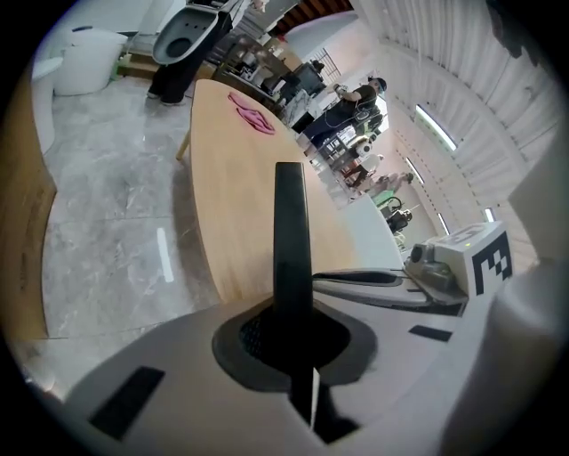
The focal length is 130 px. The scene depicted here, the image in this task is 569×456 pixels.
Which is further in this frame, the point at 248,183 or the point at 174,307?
the point at 174,307

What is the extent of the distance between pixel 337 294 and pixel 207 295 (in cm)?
55.7

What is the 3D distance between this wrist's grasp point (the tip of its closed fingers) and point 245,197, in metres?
0.158

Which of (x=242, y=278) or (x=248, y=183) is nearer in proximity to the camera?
(x=242, y=278)

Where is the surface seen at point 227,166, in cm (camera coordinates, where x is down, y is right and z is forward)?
(-10.3, -10.2, 20.8)

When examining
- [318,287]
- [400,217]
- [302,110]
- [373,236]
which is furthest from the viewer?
[400,217]

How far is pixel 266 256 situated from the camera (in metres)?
0.185

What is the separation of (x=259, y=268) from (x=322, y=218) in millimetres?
267

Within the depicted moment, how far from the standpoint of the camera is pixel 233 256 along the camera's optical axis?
0.151 meters

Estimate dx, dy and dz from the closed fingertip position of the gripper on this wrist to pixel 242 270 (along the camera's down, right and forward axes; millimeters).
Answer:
(-1, -61, 41)

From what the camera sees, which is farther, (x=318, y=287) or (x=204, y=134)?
(x=204, y=134)

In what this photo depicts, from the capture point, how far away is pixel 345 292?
100 mm

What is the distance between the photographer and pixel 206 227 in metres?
0.141

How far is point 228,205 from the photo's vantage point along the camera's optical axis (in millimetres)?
177

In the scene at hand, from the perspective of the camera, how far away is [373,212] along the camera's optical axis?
2.996 ft

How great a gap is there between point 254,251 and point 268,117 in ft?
2.106

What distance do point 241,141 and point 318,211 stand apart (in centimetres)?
27.6

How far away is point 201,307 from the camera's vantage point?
424 mm

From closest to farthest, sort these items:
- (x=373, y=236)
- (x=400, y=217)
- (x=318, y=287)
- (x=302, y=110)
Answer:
(x=318, y=287)
(x=373, y=236)
(x=302, y=110)
(x=400, y=217)

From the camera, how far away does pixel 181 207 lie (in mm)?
529

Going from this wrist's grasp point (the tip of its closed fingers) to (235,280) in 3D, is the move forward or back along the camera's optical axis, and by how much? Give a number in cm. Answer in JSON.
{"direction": "forward", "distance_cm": 2.9}

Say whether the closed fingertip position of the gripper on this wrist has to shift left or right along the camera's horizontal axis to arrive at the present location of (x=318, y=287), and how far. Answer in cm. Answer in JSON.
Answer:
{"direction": "right", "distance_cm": 2.1}

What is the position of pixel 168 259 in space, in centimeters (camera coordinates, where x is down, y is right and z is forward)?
(13.0, -45.7, 41.3)

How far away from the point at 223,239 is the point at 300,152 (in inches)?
22.24

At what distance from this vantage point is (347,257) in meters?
0.396

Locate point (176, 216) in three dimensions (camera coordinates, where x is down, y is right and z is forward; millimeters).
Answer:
(-40, -488, 497)

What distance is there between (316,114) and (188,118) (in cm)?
208.3
